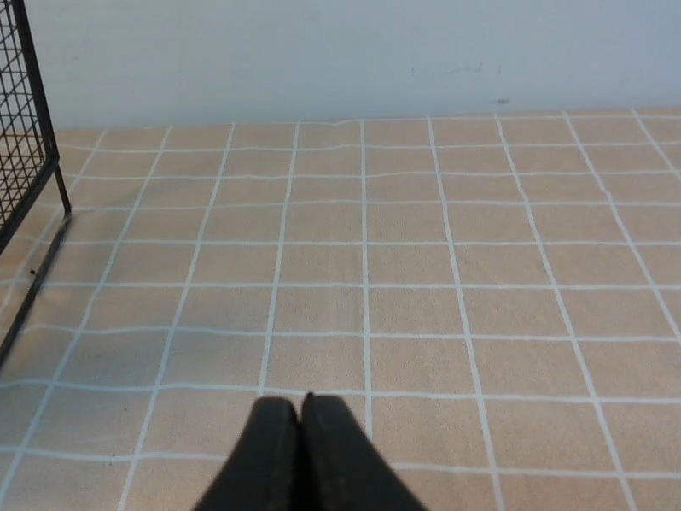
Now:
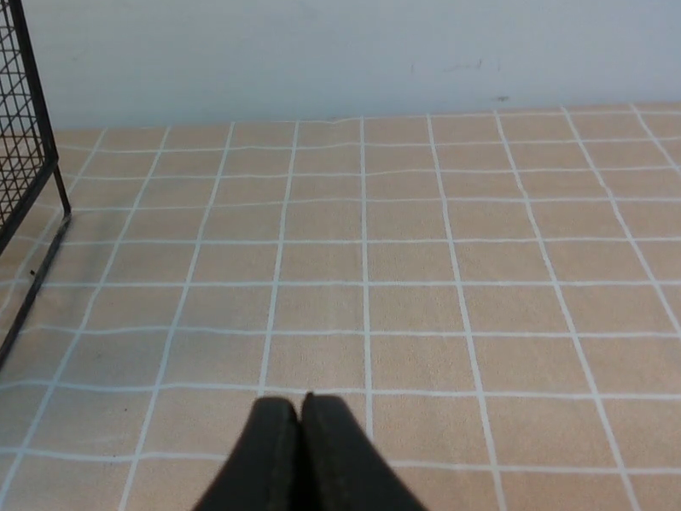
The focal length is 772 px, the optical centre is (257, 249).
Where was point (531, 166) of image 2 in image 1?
[531, 169]
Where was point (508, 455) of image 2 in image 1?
[506, 458]
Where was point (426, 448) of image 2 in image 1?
[425, 450]
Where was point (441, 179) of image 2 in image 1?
[441, 181]
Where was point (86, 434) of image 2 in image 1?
[86, 434]
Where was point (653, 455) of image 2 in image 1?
[651, 459]
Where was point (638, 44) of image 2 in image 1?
[639, 49]
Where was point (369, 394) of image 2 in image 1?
[368, 396]
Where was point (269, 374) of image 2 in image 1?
[268, 375]
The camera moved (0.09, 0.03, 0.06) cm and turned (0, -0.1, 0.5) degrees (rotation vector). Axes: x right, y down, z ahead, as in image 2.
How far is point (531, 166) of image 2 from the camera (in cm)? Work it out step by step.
Match in image 1: (531, 169)
Lens distortion: small
With the camera's turn undone = (531, 169) rotated by (0, 0.1, -0.5) degrees = (532, 167)
Disparity in x = 532 - 531 = 1 px, too small to triangulate
Depth by eye: about 51.8 cm
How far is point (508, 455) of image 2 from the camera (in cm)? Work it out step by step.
Match in image 1: (506, 458)
Lens distortion: small
With the camera's turn undone = (506, 458) rotated by (0, 0.1, -0.5) degrees = (509, 456)
Disparity in x = 509 - 508 = 1 px, too small to triangulate
Depth by eye: about 31.8 cm
